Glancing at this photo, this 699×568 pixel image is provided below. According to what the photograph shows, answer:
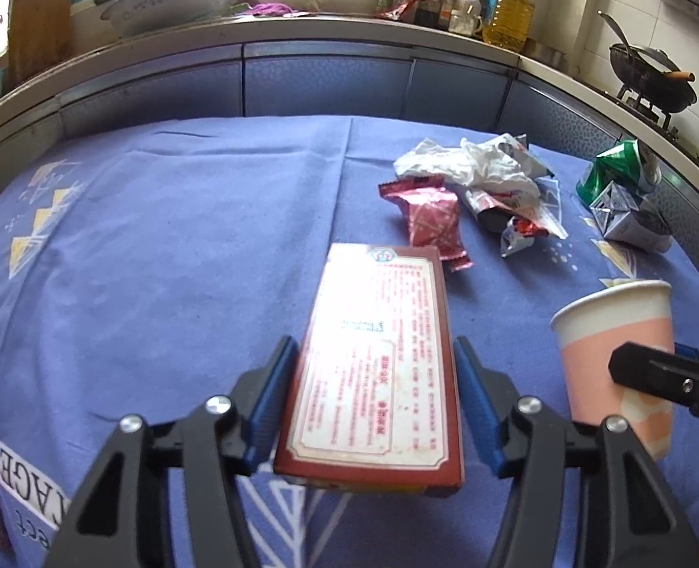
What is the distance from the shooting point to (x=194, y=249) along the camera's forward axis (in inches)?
8.10

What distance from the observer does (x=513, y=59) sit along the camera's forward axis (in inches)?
25.61

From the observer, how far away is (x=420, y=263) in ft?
0.503

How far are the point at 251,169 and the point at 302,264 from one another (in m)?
0.130

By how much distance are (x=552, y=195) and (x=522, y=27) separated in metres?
1.009

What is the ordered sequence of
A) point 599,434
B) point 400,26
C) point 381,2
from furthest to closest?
point 381,2 > point 400,26 > point 599,434

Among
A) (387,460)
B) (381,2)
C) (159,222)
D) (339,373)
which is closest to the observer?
(387,460)

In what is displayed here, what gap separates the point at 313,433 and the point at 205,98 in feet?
1.977

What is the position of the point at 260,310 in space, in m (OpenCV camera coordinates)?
(-0.052, 0.016, 0.181)

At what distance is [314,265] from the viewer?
0.671 feet

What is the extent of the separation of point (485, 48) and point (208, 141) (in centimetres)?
75.6

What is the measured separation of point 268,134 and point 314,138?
0.056 metres

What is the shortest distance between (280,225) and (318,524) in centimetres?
19.3

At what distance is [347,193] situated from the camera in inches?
10.11

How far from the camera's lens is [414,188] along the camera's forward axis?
0.236 metres

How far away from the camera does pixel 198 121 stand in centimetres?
35.3

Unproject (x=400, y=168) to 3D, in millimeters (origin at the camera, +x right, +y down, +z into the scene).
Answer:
(46, -107, 275)

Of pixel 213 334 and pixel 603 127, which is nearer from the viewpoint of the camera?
pixel 213 334

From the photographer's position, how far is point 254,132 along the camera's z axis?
328 mm

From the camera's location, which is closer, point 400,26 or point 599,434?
point 599,434

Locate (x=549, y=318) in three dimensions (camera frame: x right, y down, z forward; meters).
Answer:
(0.142, 0.027, 0.192)

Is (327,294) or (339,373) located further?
(327,294)

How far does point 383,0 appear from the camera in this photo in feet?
2.554
